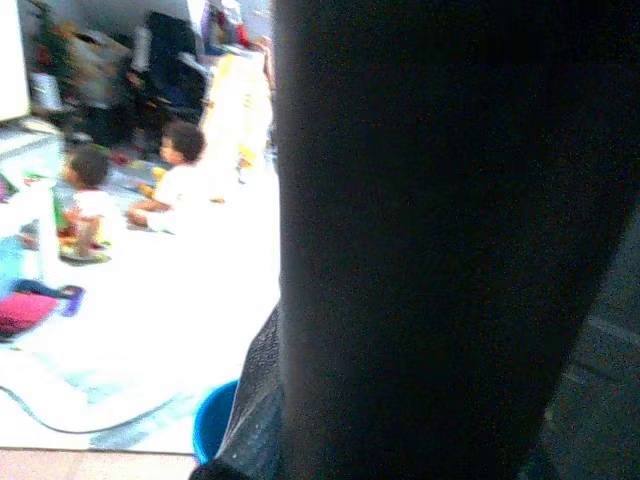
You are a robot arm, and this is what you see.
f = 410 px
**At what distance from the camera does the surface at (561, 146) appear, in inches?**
1.9

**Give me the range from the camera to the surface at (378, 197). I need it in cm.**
5.1

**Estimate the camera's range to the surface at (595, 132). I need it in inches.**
1.8

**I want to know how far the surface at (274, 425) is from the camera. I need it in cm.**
6.1

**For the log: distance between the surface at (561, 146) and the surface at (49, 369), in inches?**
54.6

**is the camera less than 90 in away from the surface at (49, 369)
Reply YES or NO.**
YES

